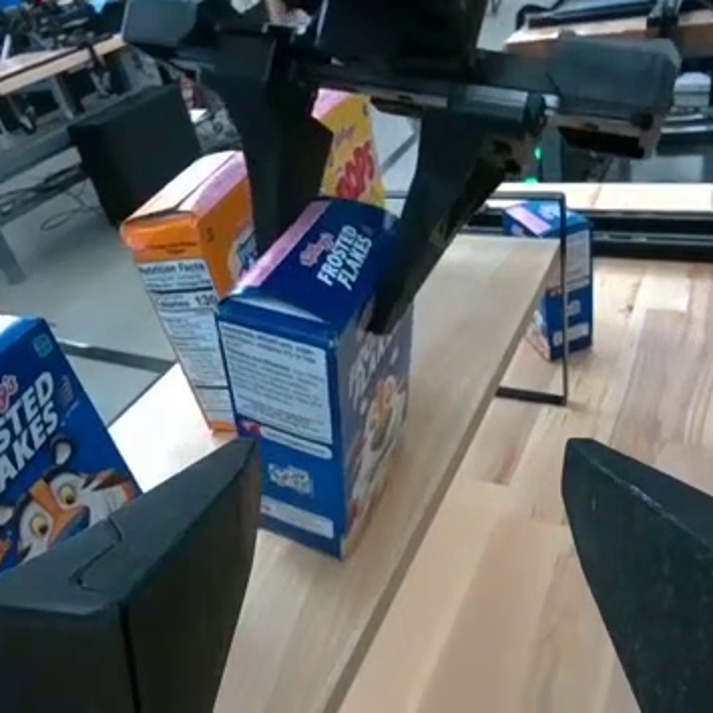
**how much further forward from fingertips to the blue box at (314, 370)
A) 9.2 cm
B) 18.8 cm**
A) 9.2 cm

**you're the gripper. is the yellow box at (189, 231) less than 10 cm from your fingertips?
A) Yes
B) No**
B) No

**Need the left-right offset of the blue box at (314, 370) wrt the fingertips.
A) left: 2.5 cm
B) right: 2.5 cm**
A) left: 2.5 cm

